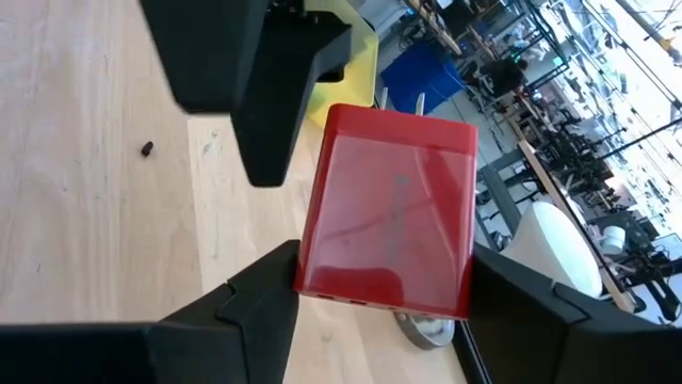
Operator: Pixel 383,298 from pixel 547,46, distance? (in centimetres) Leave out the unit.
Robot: 530
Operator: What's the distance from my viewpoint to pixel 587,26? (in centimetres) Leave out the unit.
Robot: 413
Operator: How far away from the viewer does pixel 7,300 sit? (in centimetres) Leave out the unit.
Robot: 15
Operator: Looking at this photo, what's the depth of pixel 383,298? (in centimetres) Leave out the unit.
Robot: 9
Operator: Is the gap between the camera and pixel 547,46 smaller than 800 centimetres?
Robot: Yes
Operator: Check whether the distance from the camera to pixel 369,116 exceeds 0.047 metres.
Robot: Yes
